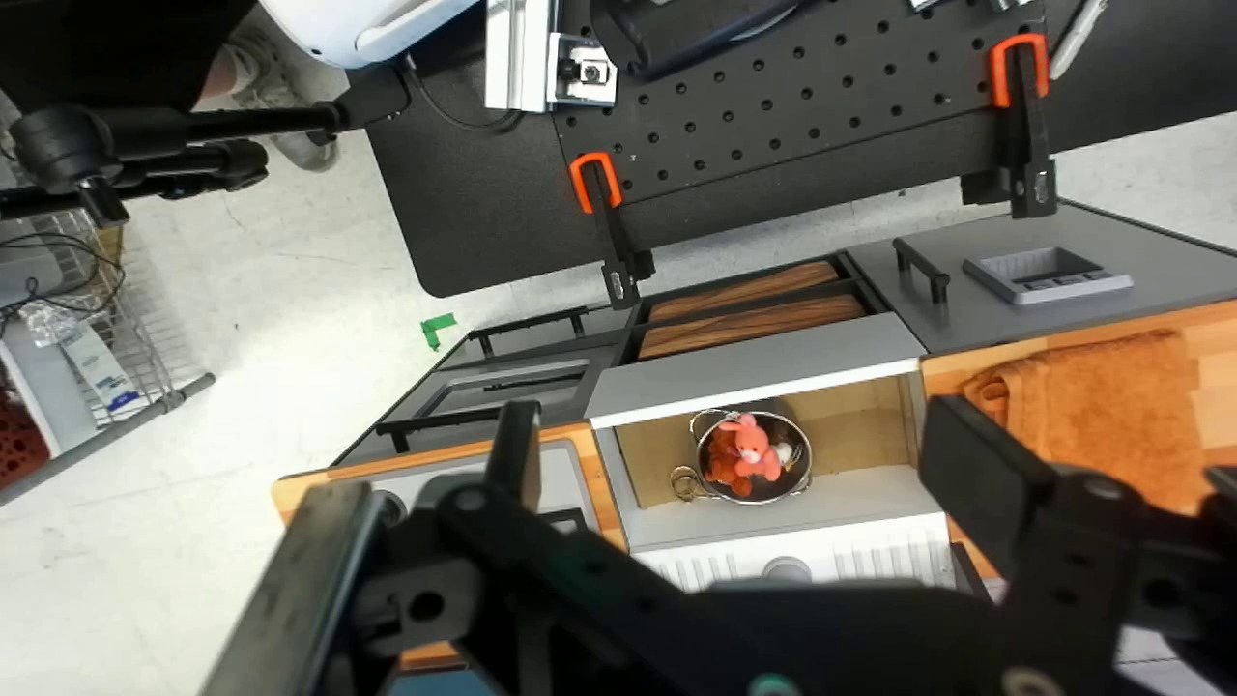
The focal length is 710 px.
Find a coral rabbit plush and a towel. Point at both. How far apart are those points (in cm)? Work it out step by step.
Coral rabbit plush: pixel (758, 455), depth ≈ 75.7 cm
Towel: pixel (1093, 404), depth ≈ 63.6 cm
Difference in the image plane ≈ 28.4 cm
Depth difference = 75.7 − 63.6 = 12.1 cm
Distance = √(difference in the image plane² + depth difference²) = √(28.4² + 12.1²) = 30.9 cm
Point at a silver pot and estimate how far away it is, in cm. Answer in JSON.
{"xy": [693, 486], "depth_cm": 84.2}
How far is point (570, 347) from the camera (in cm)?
110.5
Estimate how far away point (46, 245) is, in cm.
124.0
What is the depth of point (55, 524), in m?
1.688
